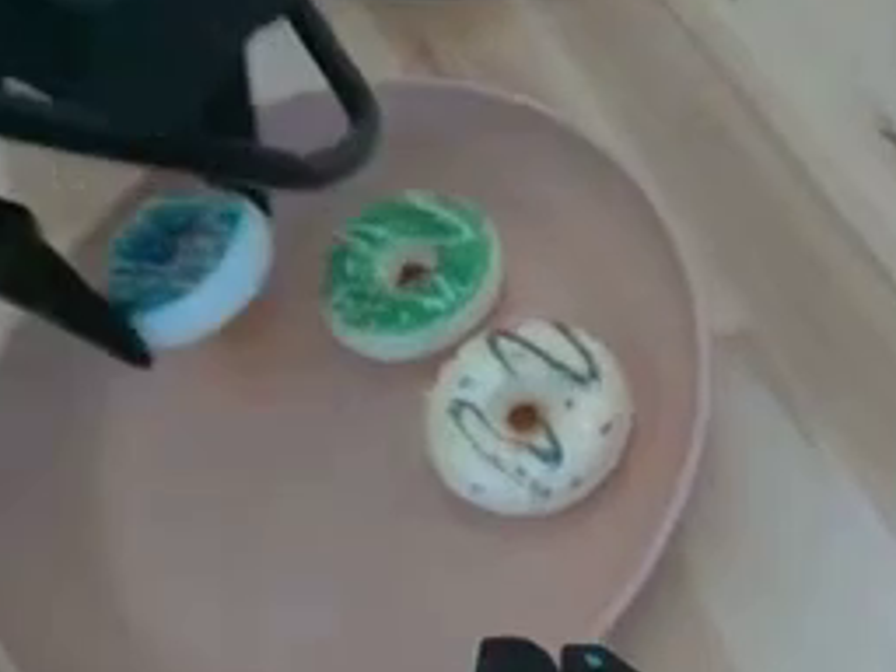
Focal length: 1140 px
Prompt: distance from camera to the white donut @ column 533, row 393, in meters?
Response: The camera is 0.264 meters from the white donut @ column 533, row 393.

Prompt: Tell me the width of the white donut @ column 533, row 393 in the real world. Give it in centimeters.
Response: roughly 4.7 centimeters

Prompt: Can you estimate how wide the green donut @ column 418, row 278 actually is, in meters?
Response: roughly 0.045 meters

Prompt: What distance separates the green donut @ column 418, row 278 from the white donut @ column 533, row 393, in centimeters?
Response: 4.8 centimeters

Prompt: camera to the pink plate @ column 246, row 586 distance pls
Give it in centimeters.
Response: Close to 28.3 centimeters.

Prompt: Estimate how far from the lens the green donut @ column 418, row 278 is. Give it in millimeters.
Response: Its depth is about 289 millimeters.

